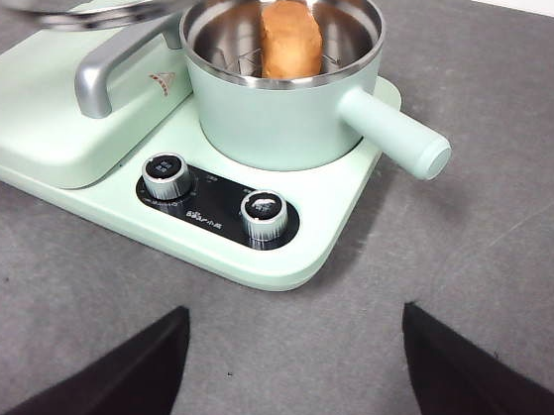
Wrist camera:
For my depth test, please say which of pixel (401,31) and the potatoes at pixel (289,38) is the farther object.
pixel (401,31)
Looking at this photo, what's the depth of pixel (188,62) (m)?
~0.334 metres
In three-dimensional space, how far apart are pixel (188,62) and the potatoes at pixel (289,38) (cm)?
~7.9 centimetres
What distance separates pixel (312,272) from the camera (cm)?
~31.8 centimetres
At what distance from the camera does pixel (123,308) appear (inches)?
~13.8 inches
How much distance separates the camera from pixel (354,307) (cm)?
~34.4 centimetres
